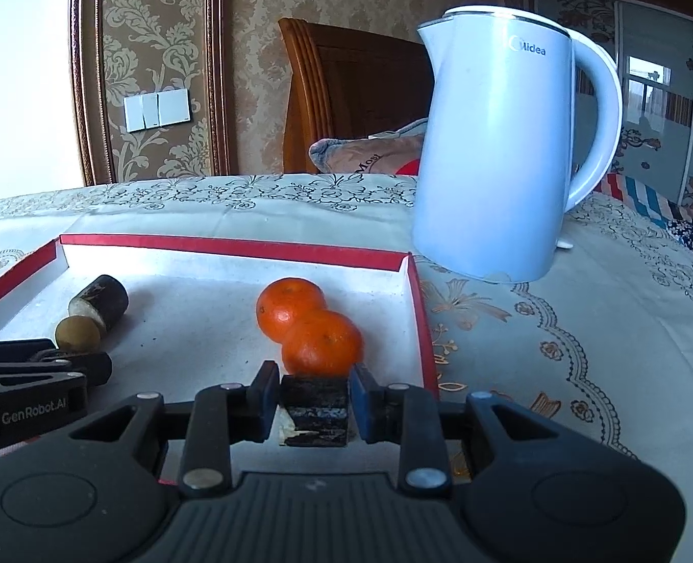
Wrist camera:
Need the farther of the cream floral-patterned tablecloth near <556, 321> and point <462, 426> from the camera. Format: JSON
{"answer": "cream floral-patterned tablecloth near <556, 321>"}
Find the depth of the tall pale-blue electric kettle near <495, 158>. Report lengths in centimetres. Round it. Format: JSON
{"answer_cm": 28}
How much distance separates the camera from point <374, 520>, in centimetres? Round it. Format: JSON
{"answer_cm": 5}
